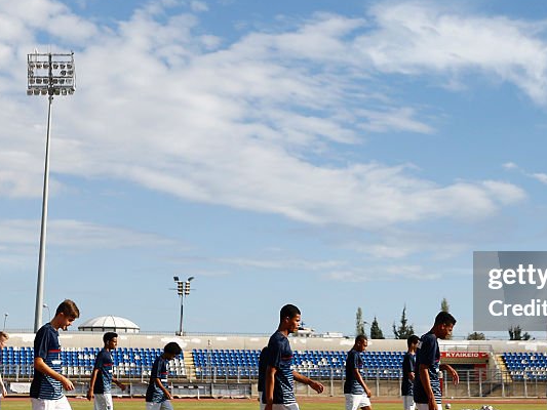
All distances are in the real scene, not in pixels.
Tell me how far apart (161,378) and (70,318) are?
8.13m

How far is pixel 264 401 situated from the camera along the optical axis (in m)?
11.7

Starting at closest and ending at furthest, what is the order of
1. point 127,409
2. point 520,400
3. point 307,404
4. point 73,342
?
point 127,409
point 307,404
point 520,400
point 73,342

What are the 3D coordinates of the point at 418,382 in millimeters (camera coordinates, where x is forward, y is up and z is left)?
(11604, -2299, -1866)

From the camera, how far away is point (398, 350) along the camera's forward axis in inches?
2635

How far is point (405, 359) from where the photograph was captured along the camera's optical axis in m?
17.1

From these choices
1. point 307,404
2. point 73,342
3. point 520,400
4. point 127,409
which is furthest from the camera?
point 73,342

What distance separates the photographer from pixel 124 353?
207 ft

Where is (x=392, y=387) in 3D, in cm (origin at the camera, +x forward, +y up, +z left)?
(5801, -1178, -766)

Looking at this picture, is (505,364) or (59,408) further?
(505,364)

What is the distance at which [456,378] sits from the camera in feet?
60.2

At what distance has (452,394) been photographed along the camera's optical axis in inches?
2168

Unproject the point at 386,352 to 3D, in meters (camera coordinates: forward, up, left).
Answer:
(66.16, -10.81, -8.28)

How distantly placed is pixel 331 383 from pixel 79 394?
1483 centimetres

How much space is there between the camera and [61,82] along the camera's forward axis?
5451 centimetres

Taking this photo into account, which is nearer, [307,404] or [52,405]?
[52,405]

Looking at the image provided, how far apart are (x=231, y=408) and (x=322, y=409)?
4.48 m

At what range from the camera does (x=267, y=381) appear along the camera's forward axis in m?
11.6

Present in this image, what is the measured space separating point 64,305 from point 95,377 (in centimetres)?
687

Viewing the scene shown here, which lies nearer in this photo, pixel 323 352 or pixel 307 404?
pixel 307 404

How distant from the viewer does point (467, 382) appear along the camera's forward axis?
56.3 metres

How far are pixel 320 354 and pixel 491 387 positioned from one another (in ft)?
43.9

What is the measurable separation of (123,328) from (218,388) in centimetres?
2031
